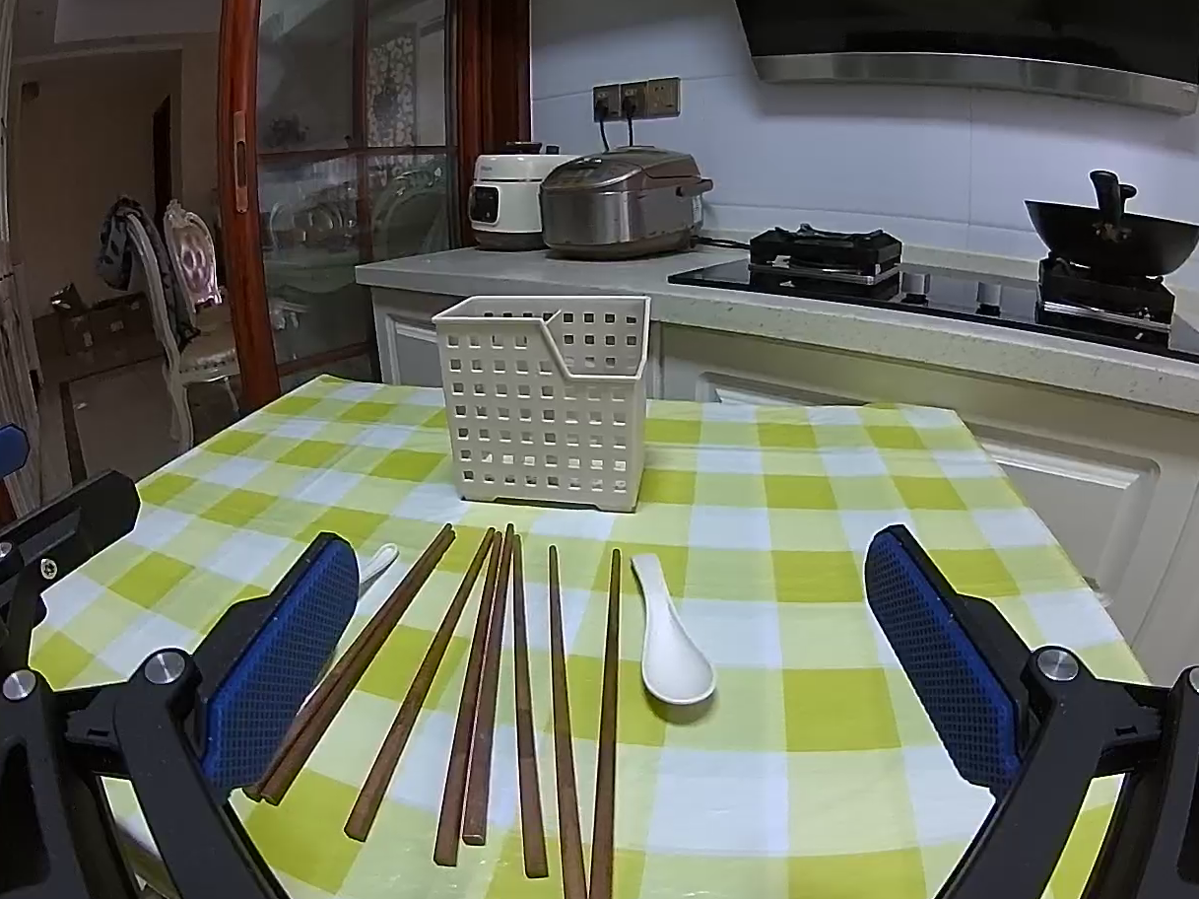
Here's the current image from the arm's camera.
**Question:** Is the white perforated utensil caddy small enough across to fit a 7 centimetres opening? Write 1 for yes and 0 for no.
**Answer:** 0

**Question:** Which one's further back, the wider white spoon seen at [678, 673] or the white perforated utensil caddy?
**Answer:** white perforated utensil caddy

